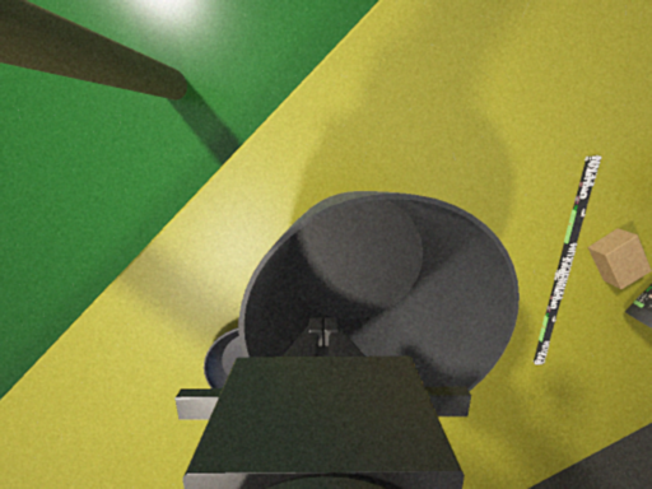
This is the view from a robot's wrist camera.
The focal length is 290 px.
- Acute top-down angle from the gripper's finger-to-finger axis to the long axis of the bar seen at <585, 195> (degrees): 86 deg
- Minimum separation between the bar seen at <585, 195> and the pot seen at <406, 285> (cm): 16 centimeters
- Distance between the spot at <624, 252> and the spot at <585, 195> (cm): 8 centimeters
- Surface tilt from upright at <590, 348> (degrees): 90 deg
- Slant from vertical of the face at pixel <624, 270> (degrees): 90 deg
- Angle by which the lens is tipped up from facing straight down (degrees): 22 deg
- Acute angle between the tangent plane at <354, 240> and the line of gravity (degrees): 90 deg
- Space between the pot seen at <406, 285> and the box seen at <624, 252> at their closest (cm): 19 centimeters
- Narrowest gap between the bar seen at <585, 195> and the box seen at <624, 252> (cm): 2 centimeters
